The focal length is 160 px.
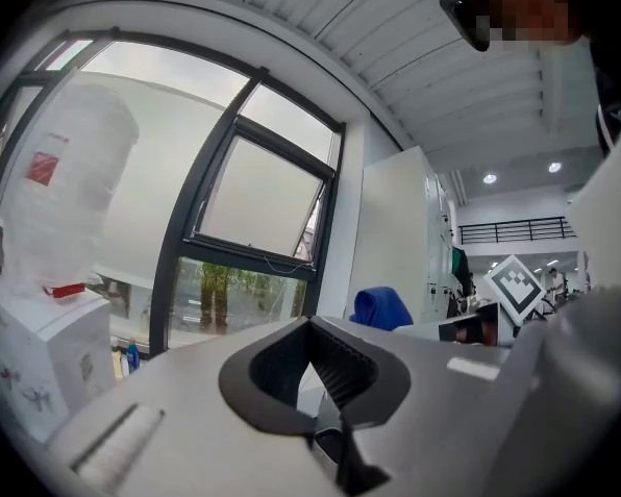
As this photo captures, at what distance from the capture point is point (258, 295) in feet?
4.122

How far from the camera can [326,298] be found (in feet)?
3.366

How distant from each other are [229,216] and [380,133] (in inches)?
65.88

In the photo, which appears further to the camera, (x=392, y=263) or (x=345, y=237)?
(x=345, y=237)

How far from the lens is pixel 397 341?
2.67 inches

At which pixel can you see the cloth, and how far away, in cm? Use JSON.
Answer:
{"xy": [381, 305], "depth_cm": 17.1}

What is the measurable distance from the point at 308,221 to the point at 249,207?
49.7cm

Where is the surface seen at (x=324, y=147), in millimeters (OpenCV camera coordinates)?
(135, -972, 1346)

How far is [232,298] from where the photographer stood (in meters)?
1.138

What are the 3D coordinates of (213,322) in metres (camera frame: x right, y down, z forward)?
(-0.751, 0.578, 1.048)

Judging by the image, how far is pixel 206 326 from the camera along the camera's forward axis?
1.019 m

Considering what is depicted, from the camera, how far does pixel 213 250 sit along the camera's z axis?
73.9 centimetres

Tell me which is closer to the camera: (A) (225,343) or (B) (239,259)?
(A) (225,343)

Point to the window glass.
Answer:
(258, 201)

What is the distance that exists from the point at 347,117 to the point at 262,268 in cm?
166.6

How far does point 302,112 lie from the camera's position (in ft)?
3.928

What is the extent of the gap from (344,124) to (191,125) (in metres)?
1.414

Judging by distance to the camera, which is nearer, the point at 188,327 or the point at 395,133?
the point at 188,327

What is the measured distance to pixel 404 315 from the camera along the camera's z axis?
17.2 cm
